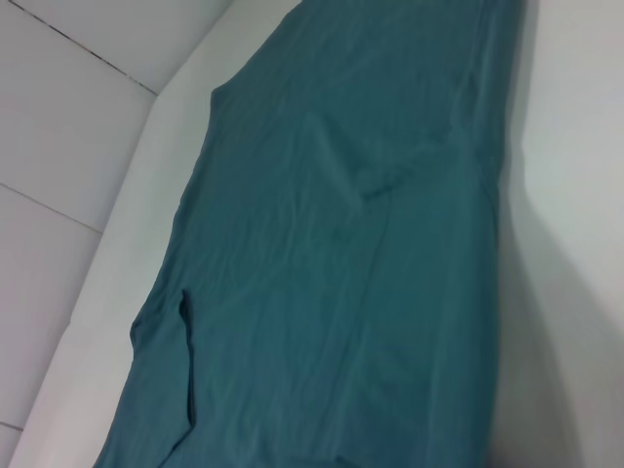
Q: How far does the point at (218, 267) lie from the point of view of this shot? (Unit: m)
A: 0.580 m
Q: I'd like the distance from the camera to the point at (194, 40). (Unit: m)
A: 1.230 m
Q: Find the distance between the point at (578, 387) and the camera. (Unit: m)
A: 0.237 m
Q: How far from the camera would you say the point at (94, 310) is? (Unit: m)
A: 0.929 m
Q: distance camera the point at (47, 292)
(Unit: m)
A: 1.061 m
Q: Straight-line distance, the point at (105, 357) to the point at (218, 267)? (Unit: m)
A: 0.277 m
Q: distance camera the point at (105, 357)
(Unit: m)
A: 0.758 m
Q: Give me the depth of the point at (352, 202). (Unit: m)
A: 0.420 m
